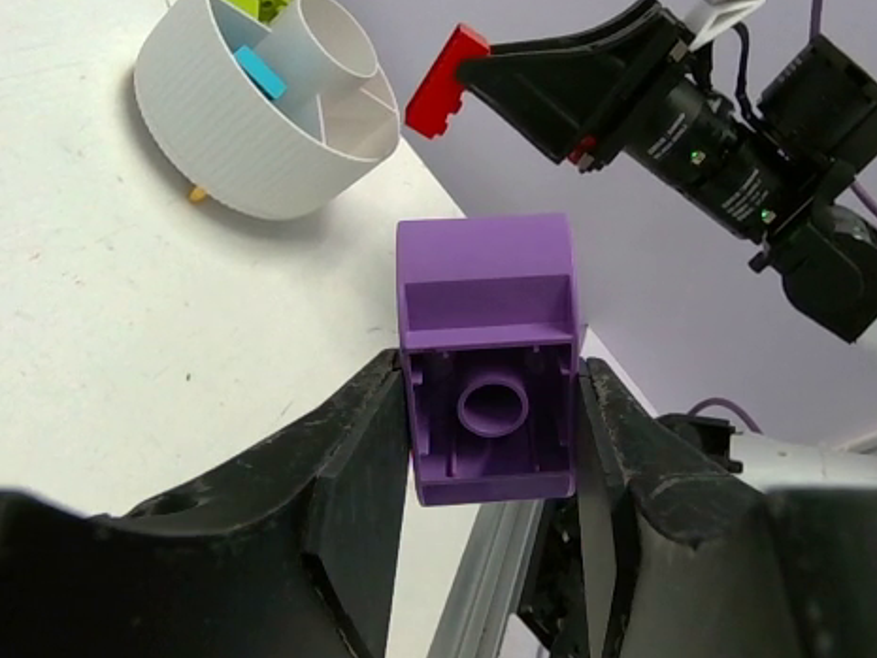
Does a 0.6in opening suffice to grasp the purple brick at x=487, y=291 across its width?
no

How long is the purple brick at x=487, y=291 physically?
2in

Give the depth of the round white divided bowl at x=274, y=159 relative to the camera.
16in

